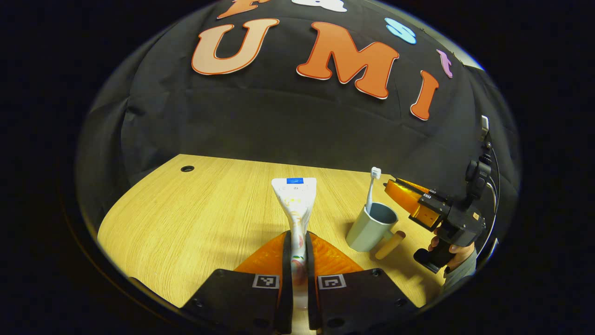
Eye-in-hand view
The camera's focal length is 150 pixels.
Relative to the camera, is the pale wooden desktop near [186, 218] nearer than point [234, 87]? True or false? true
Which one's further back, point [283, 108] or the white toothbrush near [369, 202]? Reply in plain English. Point [283, 108].
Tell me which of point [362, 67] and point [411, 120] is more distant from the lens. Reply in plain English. The farther one is point [411, 120].
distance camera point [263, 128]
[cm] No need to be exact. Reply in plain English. 55 cm or so.
